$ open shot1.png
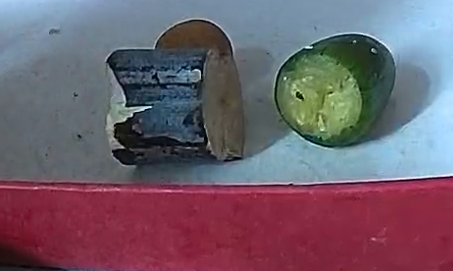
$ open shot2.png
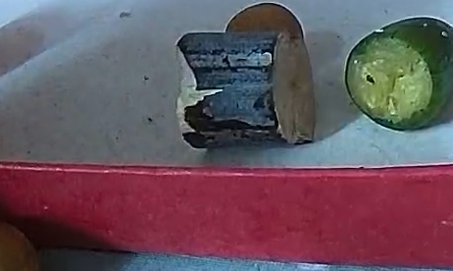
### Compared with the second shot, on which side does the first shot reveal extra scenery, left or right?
right

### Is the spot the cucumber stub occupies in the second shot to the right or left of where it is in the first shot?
right

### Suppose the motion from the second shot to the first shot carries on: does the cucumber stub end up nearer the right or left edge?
left

